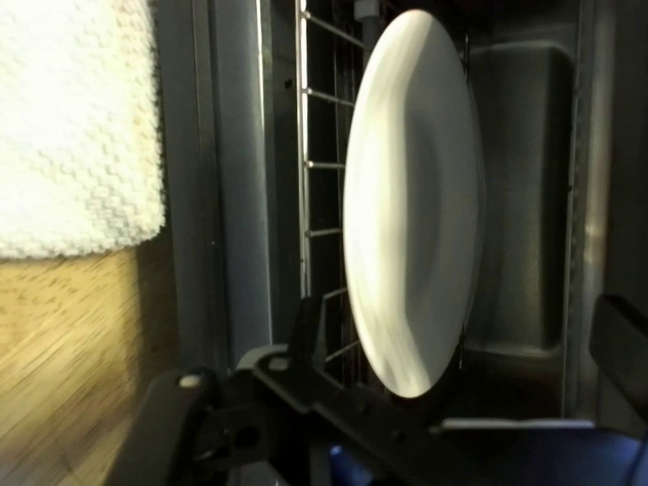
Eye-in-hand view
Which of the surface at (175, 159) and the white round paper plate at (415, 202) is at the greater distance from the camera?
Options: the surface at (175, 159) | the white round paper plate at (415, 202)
the white round paper plate at (415, 202)
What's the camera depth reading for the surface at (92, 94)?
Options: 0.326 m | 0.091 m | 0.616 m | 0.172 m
0.172 m
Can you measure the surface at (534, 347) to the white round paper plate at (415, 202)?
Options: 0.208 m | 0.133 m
0.208 m
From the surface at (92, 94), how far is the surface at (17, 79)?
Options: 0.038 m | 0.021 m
0.021 m
